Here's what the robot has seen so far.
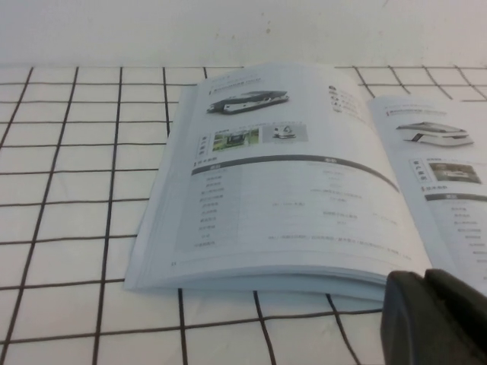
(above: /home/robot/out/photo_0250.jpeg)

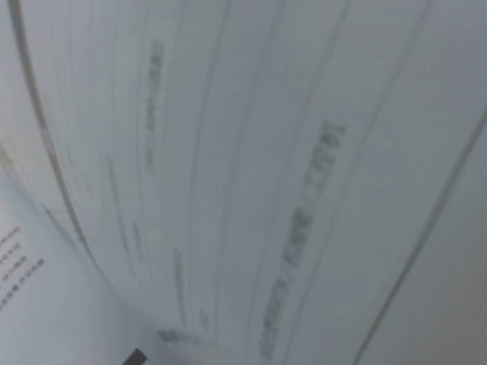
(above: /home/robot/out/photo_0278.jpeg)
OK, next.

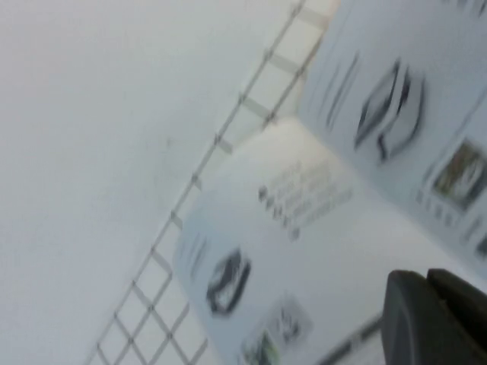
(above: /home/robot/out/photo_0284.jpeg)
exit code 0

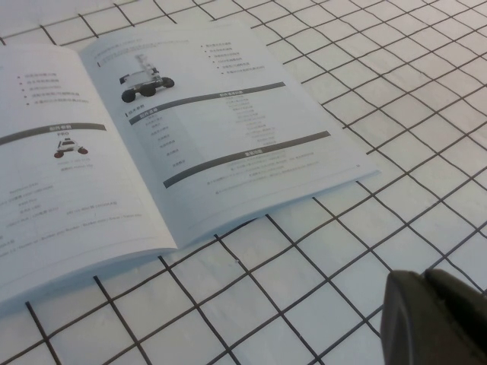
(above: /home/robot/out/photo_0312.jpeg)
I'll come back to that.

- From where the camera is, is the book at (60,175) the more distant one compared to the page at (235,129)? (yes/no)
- no
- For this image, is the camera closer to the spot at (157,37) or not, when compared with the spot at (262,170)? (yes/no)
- no
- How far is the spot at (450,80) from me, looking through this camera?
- around 52.8 centimetres
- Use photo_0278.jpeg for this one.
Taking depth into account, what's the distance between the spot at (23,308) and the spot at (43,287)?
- around 1.5 centimetres
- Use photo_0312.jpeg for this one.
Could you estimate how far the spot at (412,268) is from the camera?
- around 36.6 centimetres
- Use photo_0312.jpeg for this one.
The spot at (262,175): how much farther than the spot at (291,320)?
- around 8.2 centimetres
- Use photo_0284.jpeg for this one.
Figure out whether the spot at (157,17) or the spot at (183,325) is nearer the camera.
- the spot at (157,17)
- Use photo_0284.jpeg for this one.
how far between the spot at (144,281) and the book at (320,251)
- around 23.9 centimetres
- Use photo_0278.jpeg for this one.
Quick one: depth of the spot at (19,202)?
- around 29.1 centimetres
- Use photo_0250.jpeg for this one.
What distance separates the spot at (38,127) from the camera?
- around 43.9 centimetres
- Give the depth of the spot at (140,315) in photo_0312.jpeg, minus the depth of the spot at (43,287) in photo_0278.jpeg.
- 6.9 centimetres
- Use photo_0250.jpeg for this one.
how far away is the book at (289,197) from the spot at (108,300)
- around 14.3 centimetres
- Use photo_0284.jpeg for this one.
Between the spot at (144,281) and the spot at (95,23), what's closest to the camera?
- the spot at (95,23)
